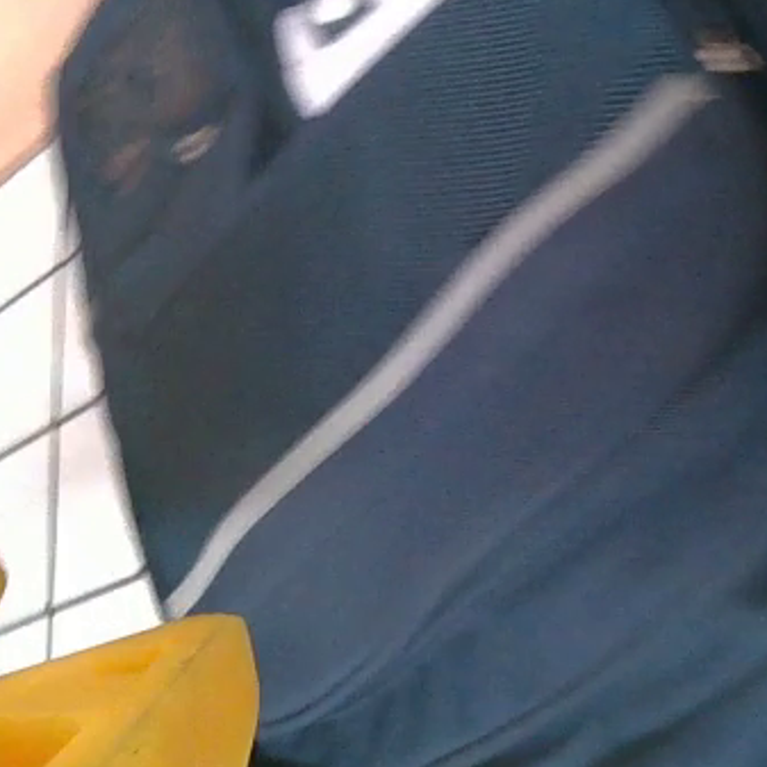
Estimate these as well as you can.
Does the TCP fall short of the bag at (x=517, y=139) after 7 cm along its heading?

yes

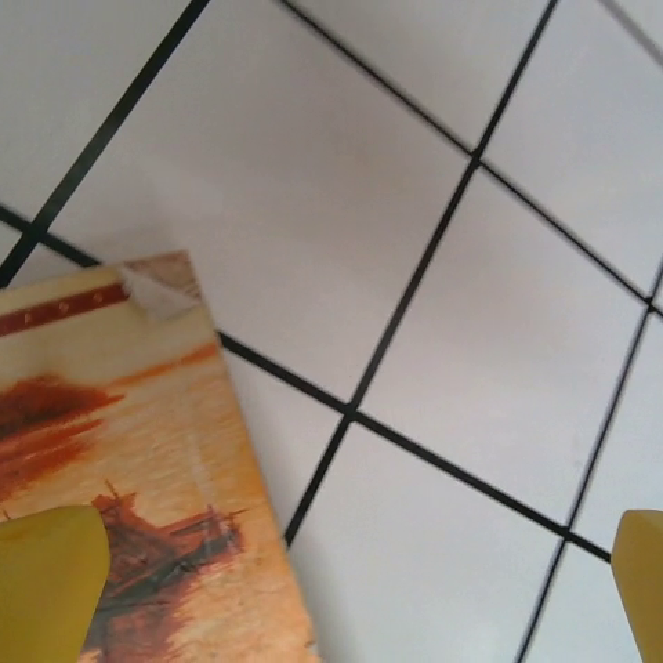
Does the TCP fall short of the book after 6 cm along its heading?

no

